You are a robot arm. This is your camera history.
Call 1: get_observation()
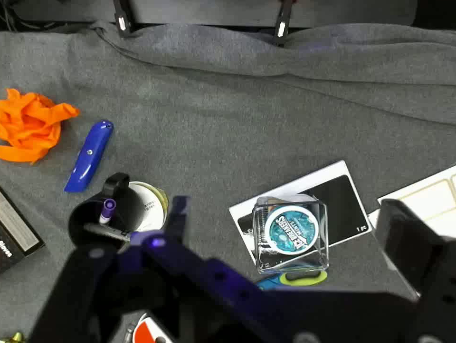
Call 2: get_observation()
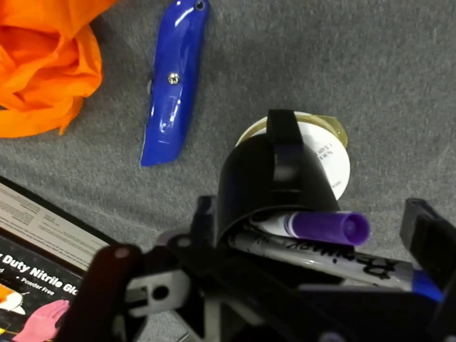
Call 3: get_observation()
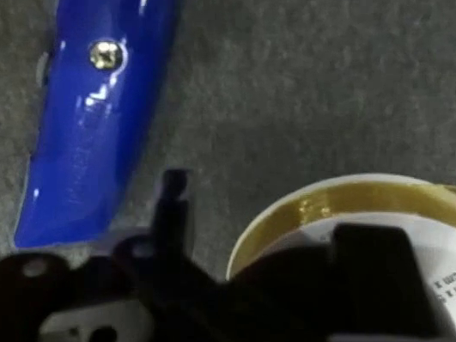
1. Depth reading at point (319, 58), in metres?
around 0.190 m
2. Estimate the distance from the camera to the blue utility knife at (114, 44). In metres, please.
around 0.175 m
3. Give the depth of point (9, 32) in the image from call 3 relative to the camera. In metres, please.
around 0.189 m
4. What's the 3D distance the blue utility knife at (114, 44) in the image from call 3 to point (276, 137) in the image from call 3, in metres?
around 0.063 m
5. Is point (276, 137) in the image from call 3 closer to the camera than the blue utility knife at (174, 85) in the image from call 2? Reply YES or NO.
YES
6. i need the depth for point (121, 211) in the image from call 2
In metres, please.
around 0.345 m
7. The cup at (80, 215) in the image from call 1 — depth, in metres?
around 0.478 m
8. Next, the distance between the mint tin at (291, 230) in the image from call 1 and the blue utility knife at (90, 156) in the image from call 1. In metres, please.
around 0.340 m
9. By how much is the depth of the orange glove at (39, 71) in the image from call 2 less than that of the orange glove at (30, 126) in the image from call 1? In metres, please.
0.297 m
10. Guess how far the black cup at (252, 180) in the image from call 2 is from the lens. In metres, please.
around 0.204 m
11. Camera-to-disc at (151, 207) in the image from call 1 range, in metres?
around 0.558 m
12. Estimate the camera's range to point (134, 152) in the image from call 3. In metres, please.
around 0.202 m
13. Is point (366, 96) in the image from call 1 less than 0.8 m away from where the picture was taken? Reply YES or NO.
YES
